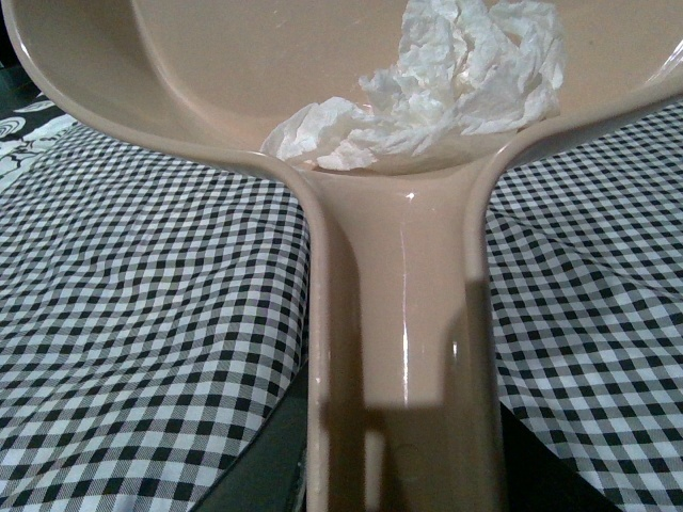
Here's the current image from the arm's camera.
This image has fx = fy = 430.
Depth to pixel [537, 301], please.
About 43.4 cm.
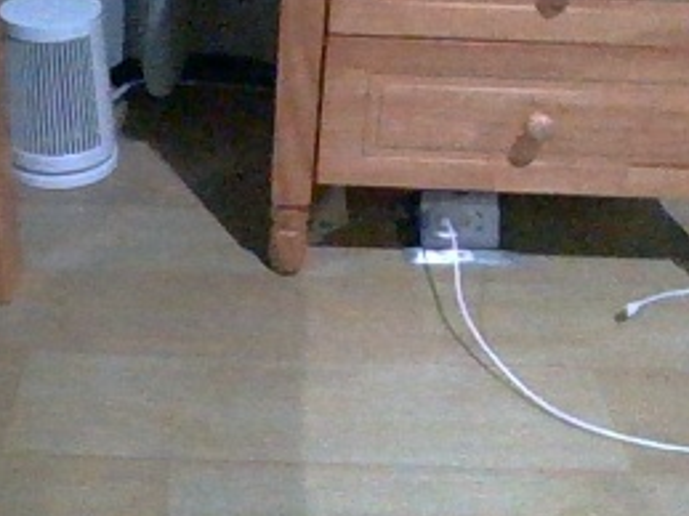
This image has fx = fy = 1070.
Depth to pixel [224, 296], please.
About 100.7 cm.
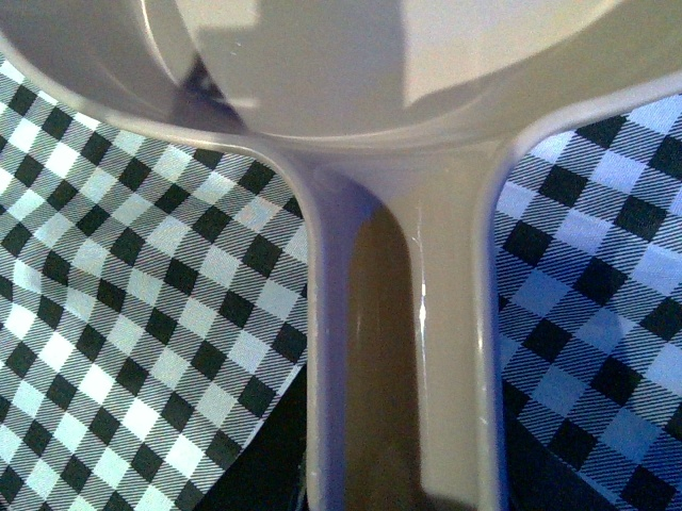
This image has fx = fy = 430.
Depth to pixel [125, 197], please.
About 15.2 cm.
